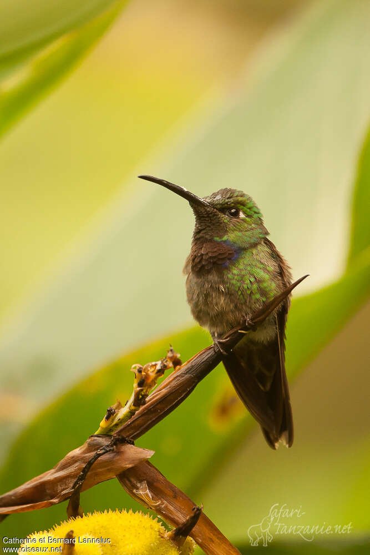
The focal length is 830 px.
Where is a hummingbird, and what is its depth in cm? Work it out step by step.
Position in the image: (236, 295)
Edge pixels: (212, 195), (287, 446)
Size in the image = sqrt((287 - 212)**2 + (446 - 195)**2) = 262 px
Physical size ~ 9.0 cm
Depth = focal length * physical size / size in the image = 830 * 9.0 / 262 = 28.5 cm
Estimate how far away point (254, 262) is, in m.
0.28
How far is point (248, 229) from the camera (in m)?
0.29
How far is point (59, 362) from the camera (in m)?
0.37
